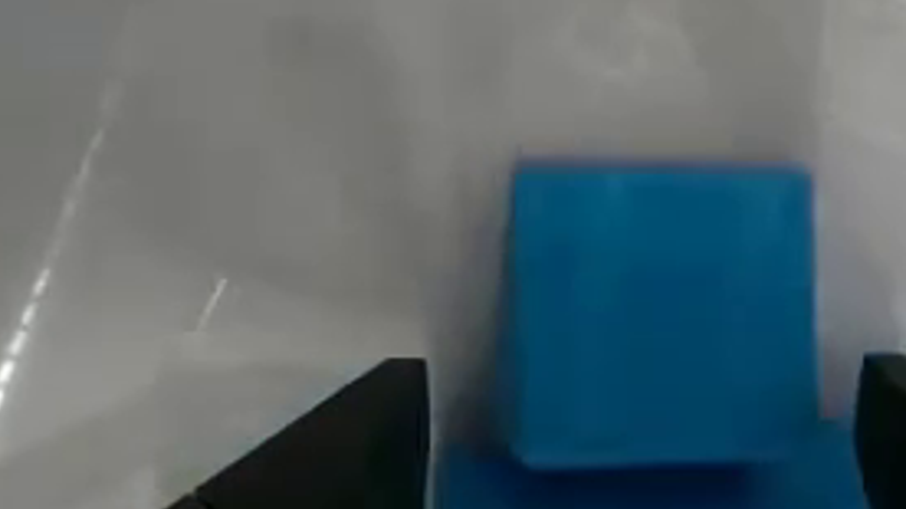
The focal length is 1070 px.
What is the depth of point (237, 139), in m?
0.11
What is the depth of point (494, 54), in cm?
10.3
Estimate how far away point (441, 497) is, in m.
0.12
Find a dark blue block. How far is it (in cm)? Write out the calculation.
Pixel: (658, 310)
Endpoints: (654, 162), (654, 467)
Apparent size = 467 - 162 = 305 px
True size ≈ 3.1 cm
Distance from the camera = focal length · true size / apparent size = 1070 · 3.1 / 305 = 10.9 cm
